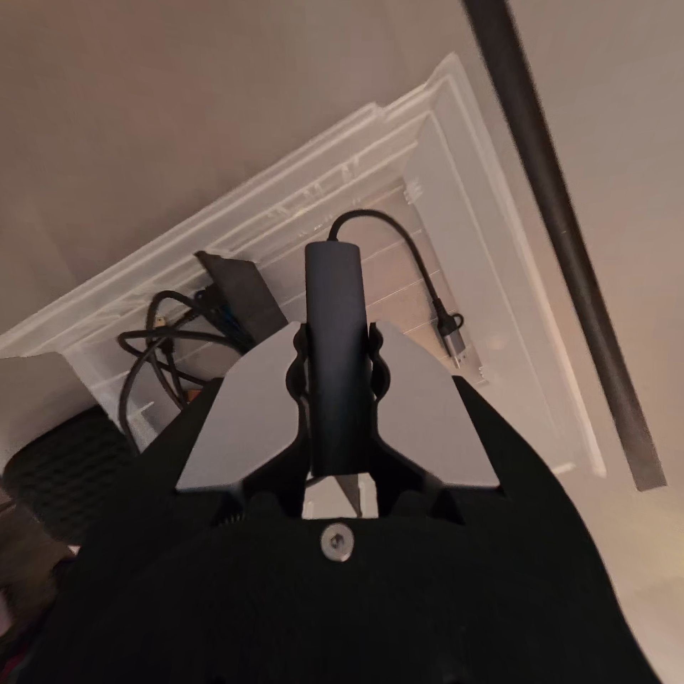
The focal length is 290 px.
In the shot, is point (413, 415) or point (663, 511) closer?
point (413, 415)

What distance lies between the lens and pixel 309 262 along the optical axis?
5.35 inches

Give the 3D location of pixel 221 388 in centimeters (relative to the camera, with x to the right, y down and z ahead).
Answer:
(-3.8, 1.5, 9.0)

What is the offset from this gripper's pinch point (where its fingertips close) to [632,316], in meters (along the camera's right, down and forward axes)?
(0.234, -0.014, 0.084)

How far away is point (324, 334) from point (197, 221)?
79 mm

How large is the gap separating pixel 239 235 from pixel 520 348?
0.177 metres

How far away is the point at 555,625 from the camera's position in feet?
0.135

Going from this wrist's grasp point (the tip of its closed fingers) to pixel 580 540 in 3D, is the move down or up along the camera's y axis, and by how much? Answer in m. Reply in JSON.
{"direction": "down", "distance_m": 0.044}

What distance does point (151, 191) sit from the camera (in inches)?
8.91

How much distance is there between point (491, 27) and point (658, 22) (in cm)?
10.3

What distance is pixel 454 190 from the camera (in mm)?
154

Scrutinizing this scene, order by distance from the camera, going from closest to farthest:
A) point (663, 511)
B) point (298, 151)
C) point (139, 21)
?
point (298, 151)
point (139, 21)
point (663, 511)

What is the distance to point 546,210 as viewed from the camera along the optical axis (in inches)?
8.41

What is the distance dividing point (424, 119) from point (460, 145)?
0.028 meters

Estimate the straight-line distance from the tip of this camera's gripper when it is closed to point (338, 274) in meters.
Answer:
0.028

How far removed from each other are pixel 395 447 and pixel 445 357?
19.2 centimetres

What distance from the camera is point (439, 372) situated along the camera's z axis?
97mm

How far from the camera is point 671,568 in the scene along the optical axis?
0.962 feet

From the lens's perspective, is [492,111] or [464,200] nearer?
[464,200]

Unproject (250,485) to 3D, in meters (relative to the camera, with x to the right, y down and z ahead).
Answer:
(-0.020, 0.032, 0.064)

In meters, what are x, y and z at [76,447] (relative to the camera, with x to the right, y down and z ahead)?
(-0.250, 0.100, 0.270)

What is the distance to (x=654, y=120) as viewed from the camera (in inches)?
7.70

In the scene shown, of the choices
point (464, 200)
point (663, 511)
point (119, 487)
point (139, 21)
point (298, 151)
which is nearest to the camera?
point (119, 487)

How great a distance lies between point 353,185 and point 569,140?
0.527 ft

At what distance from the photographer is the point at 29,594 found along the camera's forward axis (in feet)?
4.388

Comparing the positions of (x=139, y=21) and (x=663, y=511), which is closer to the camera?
(x=139, y=21)

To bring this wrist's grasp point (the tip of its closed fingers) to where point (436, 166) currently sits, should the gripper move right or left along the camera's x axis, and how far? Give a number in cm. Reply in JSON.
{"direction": "right", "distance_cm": 5.4}
